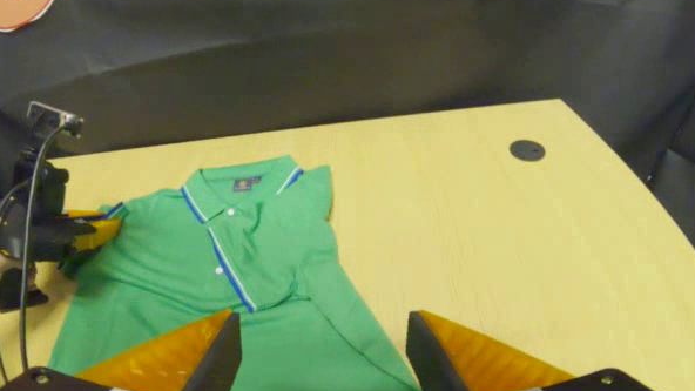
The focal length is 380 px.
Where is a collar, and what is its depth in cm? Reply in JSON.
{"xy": [210, 196], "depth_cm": 50.5}
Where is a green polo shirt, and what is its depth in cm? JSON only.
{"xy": [169, 278], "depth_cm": 36.2}
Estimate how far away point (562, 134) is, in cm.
49.5
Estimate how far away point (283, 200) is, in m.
0.459
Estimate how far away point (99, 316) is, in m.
0.322
